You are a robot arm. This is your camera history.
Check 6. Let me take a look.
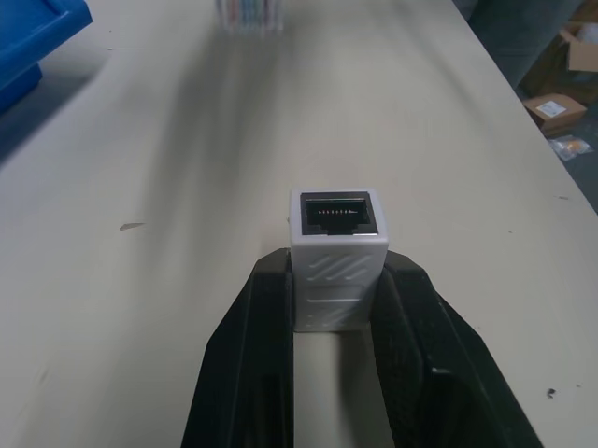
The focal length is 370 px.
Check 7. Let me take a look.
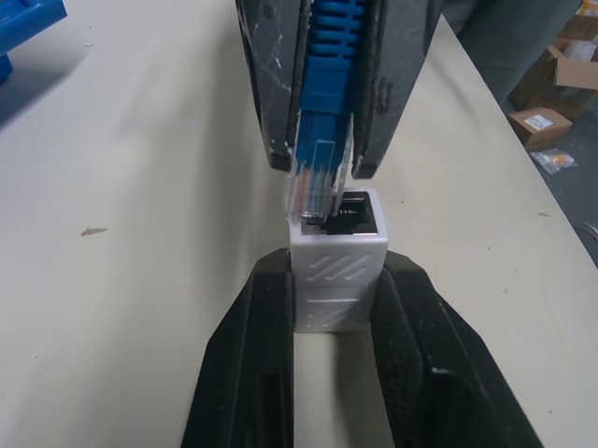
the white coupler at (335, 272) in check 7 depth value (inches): 3.1
